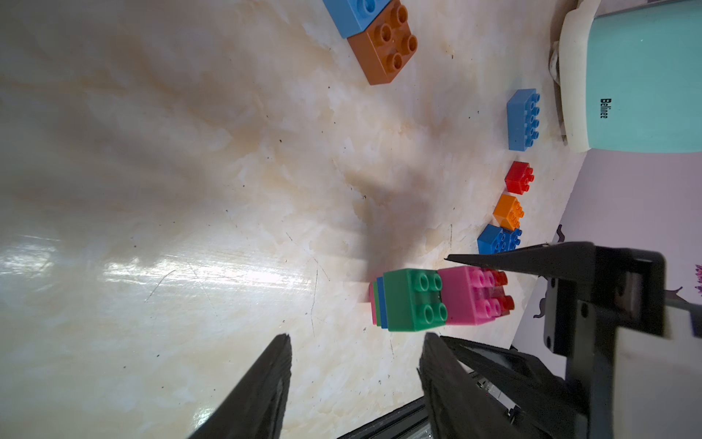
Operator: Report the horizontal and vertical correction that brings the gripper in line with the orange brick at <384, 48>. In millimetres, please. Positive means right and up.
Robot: (18, 103)
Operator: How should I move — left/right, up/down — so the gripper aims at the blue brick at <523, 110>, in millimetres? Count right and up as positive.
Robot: (198, 56)
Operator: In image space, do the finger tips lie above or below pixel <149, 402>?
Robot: above
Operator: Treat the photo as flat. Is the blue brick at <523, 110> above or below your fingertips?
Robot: above
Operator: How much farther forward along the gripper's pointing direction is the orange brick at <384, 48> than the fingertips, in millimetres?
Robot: 105
